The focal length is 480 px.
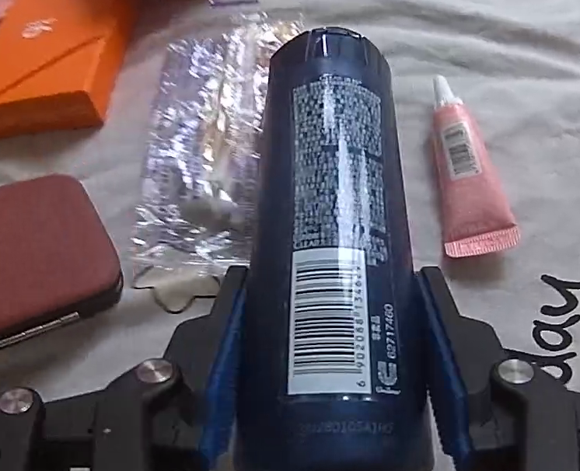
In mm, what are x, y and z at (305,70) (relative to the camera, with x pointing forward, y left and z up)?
(136, -4, 49)

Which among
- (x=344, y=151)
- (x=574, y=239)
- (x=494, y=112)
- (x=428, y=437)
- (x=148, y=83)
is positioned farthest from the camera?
(x=148, y=83)

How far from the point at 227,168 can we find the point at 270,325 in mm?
87

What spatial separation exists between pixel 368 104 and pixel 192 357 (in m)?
0.083

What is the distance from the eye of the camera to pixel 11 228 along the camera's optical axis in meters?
0.137

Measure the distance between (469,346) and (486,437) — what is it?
0.022 meters

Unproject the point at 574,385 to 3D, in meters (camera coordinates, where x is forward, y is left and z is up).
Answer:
(0.119, -0.082, -0.048)

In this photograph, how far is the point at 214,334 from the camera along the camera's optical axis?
0.317ft

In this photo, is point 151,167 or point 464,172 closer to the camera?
point 464,172

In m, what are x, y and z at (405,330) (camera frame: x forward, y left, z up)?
(0.098, -0.024, -0.021)

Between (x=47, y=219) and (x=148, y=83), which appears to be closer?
(x=47, y=219)

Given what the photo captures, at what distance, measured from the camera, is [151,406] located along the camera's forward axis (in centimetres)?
7.7

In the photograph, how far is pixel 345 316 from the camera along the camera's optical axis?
0.095 metres

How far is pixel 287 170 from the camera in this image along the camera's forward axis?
11.9 centimetres

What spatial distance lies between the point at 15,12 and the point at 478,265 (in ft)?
0.839

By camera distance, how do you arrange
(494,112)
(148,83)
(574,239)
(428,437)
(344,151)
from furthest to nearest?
(148,83)
(494,112)
(574,239)
(344,151)
(428,437)

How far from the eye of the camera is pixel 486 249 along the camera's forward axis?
5.58 inches

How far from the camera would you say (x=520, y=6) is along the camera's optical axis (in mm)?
197

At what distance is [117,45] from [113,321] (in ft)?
0.426

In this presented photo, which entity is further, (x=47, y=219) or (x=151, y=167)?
(x=151, y=167)

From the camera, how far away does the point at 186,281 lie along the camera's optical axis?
0.510ft

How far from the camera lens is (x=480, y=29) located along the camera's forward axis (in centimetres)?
19.2

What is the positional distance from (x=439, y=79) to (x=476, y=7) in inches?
2.35
